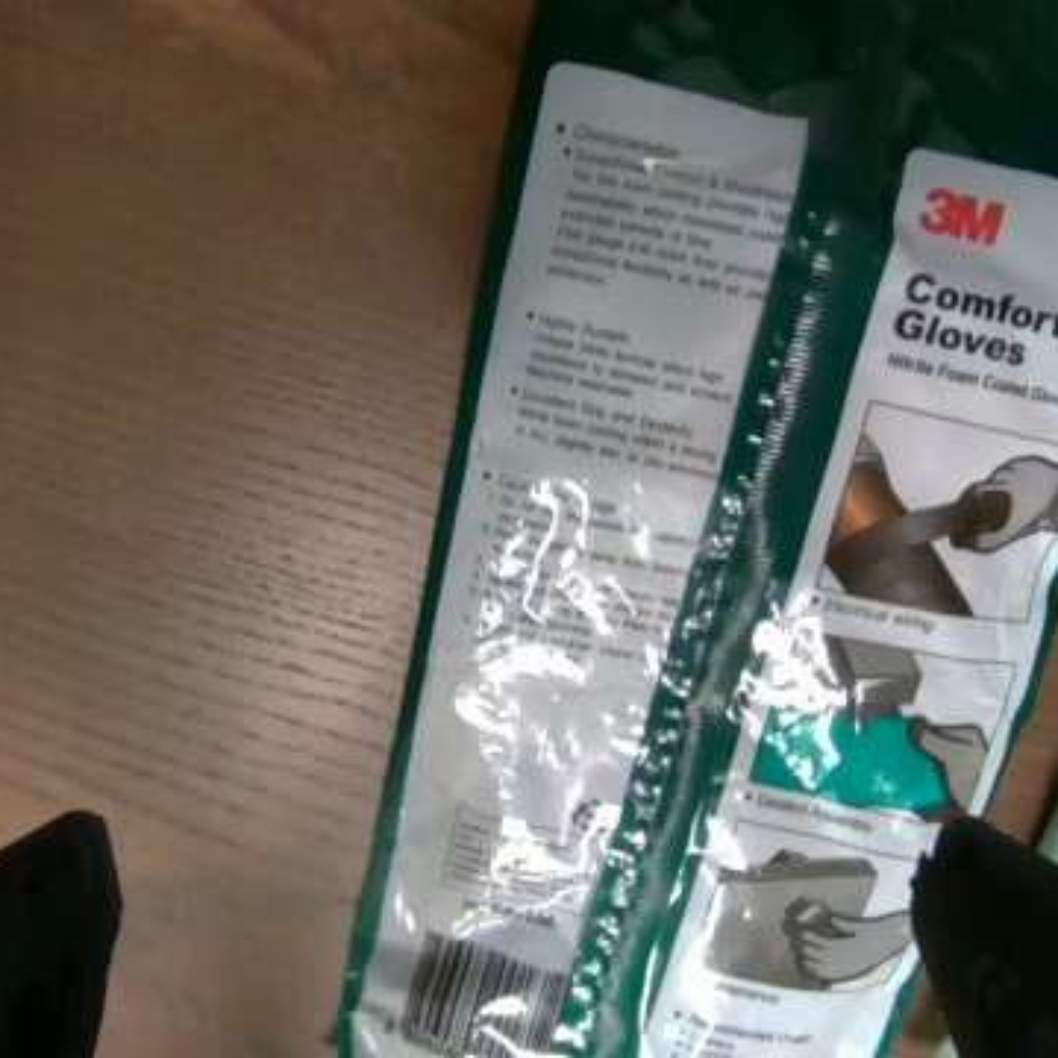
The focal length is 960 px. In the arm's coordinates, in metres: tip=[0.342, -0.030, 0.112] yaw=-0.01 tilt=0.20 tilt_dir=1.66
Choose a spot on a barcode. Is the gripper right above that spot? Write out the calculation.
Barcode: at (486, 1000)
Spot straight below the gripper: (515, 561)
Gap right in the image ≈ -0.006 m
Gap up in the image ≈ -0.111 m
Image right, in the arm's axes = (cos(yaw), sin(yaw)) = (cos(-0.01), sin(-0.01)) = (1.000, -0.010)
Image up, in the arm's axes = (-sin(yaw), cos(yaw)) = (0.010, 1.000)
Move = gap right * image right + gap up * image up = -0.006 * (1.000, -0.010) + (-0.111) * (0.010, 1.000) = (-0.007, -0.111) m
Goal = tip + move = (0.342, -0.030) + (-0.007, -0.111) = (0.335, -0.141) m
Distance to move = sqrt((-0.007)^2 + (-0.111)^2) = 0.111 m
Lined up (within 0.02 m)? 0.111 >= 0.02, so no
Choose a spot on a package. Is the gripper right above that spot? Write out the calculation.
Package: at (865, 207)
Spot straight below the gripper: (515, 561)
Gap right in the image ≈ 0.064 m
Gap up in the image ≈ 0.071 m
Image right, in the arm's axes = (cos(yaw), sin(yaw)) = (cos(-0.01), sin(-0.01)) = (1.000, -0.010)
Image up, in the arm's axes = (-sin(yaw), cos(yaw)) = (0.010, 1.000)
Move = gap right * image right + gap up * image up = 0.064 * (1.000, -0.010) + 0.071 * (0.010, 1.000) = (0.065, 0.070) m
Goal = tip + move = (0.342, -0.030) + (0.065, 0.070) = (0.407, 0.040) m
Distance to move = sqrt(0.065^2 + 0.070^2) = 0.096 m
Lined up (within 0.02 m)? 0.096 >= 0.02, so no
